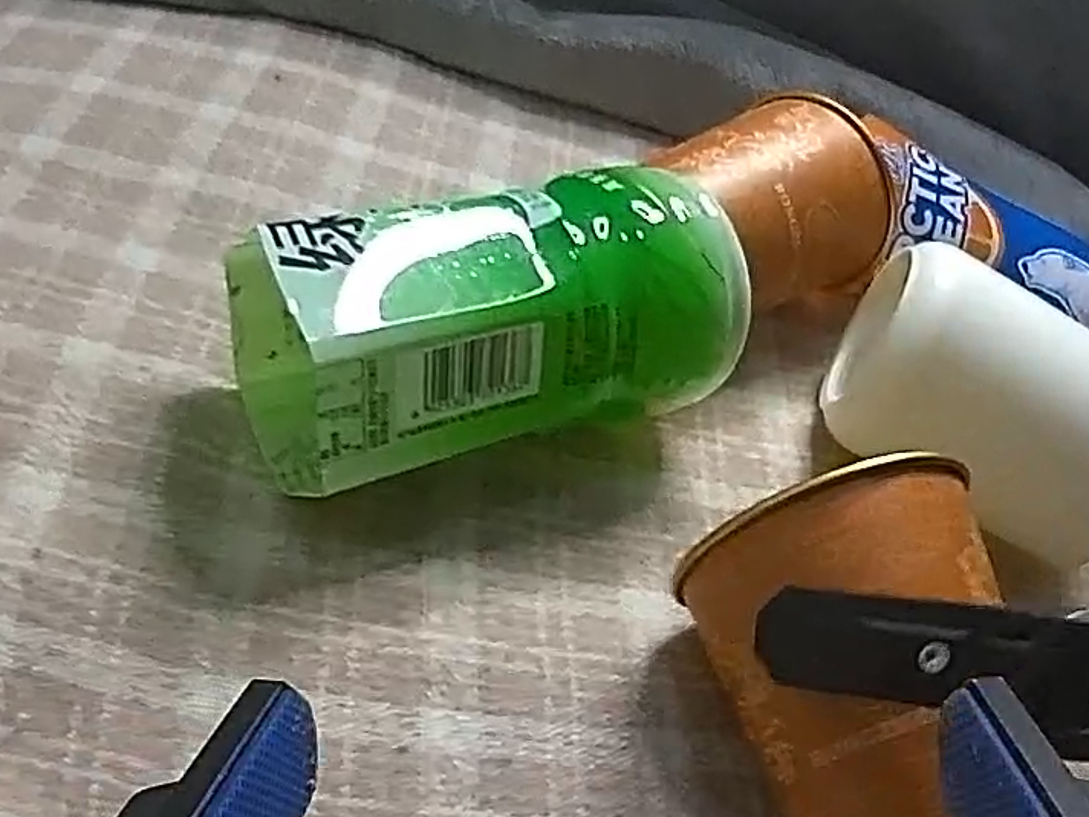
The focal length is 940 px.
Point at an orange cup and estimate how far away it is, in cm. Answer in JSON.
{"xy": [797, 178], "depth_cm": 27.2}
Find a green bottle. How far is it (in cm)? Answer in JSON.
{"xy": [439, 329], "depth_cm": 18.2}
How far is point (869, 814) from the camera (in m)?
0.161
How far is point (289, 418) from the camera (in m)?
0.177
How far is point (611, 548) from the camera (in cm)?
23.3
